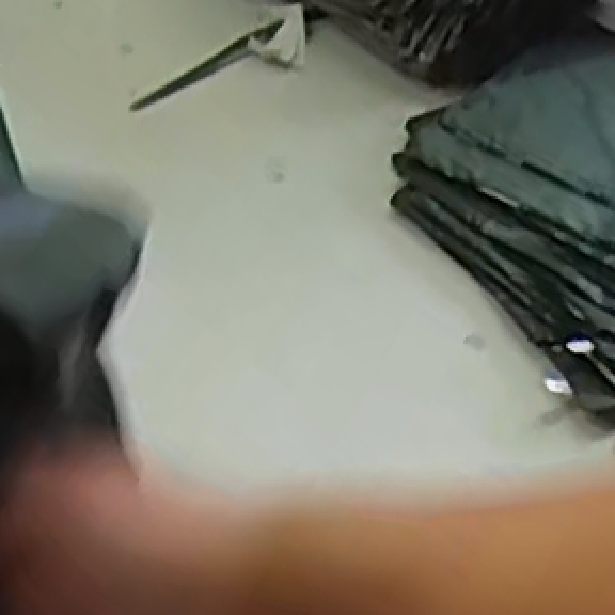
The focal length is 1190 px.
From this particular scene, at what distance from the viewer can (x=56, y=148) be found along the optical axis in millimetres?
961

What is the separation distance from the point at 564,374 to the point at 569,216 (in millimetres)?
159

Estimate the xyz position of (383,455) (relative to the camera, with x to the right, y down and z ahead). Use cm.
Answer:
(4.8, 9.4, 75.6)

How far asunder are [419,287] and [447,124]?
0.165m

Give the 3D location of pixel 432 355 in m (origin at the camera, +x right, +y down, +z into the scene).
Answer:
(0.082, 0.031, 0.779)

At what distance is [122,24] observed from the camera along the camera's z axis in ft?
3.449

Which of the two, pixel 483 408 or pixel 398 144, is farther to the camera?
pixel 398 144

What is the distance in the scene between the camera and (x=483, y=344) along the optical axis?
0.787 m

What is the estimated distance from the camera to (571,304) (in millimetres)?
791

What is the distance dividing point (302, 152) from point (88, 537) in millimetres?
636

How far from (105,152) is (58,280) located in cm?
71.5

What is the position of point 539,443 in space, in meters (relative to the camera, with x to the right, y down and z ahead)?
(0.144, 0.084, 0.734)

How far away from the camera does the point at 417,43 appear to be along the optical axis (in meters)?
0.981

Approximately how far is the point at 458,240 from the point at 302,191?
13.2 centimetres

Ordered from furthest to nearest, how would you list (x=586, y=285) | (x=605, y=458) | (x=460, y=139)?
(x=460, y=139) → (x=586, y=285) → (x=605, y=458)

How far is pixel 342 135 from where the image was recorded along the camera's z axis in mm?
957

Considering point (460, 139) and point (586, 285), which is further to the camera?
point (460, 139)

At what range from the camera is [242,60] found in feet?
3.323

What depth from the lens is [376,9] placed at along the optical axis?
0.984 metres

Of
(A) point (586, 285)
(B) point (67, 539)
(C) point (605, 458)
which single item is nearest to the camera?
(B) point (67, 539)

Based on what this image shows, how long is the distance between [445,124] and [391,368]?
0.238 m

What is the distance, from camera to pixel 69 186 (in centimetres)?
92.7
